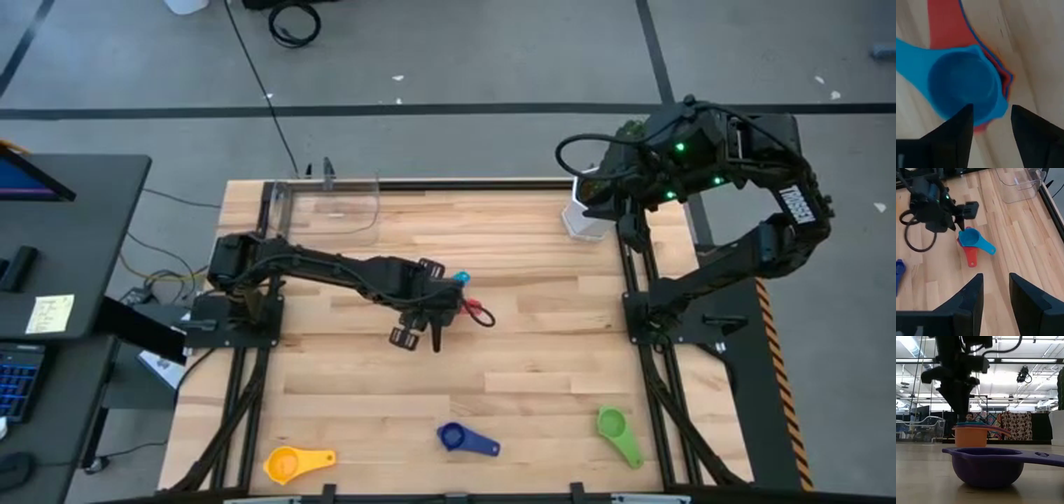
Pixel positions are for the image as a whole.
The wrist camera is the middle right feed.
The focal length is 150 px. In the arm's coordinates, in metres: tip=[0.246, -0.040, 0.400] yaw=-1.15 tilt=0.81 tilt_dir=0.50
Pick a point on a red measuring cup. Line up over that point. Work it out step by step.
Red measuring cup: pixel (970, 254)
Where the gripper would land: (998, 315)
Gap right in the picture ≈ -0.083 m
Gap up in the picture ≈ 0.185 m
Picture right, in the arm's axes = (cos(yaw), sin(yaw)) = (cos(-1.15), sin(-1.15)) = (0.408, -0.913)
Picture up, in the arm's axes = (-sin(yaw), cos(yaw)) = (0.913, 0.408)
Move = gap right × picture right + gap up × picture up = -0.083 × (0.408, -0.913) + 0.185 × (0.913, 0.408) = (0.135, 0.151) m
Target = tip + move = (0.246, -0.040) + (0.135, 0.151) = (0.381, 0.111) m
Distance to move = √(0.135² + 0.151²) = 0.203 m
Lined up already (within 0.02 m)? 0.203 ≥ 0.02, so no
